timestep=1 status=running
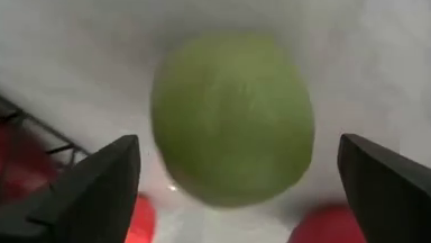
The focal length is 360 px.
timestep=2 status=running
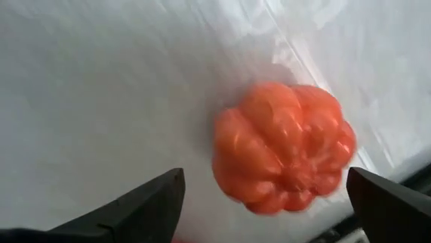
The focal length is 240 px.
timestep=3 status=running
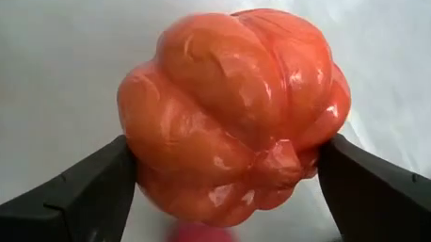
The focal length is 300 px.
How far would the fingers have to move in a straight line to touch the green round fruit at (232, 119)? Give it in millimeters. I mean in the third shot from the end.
31

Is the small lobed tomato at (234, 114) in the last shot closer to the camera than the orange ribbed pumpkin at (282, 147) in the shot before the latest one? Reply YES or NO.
YES

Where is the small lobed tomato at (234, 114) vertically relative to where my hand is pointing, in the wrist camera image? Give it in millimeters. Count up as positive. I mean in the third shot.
+23

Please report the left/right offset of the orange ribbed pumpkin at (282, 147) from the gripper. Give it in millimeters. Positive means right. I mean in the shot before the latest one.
+8

